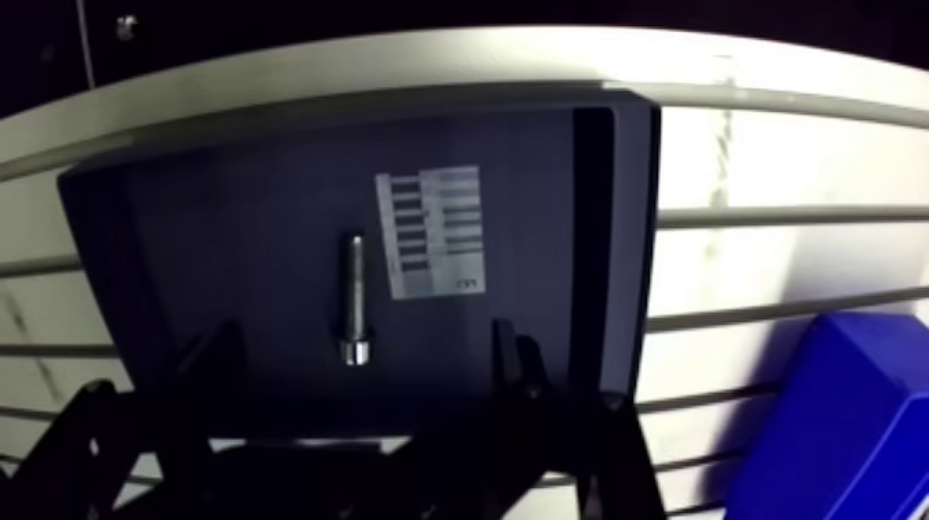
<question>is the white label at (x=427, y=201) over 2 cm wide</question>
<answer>yep</answer>
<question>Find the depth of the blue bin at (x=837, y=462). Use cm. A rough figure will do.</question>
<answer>19 cm</answer>
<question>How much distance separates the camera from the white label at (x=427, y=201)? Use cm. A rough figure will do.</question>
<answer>19 cm</answer>
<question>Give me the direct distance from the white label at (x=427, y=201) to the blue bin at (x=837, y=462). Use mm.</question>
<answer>219 mm</answer>
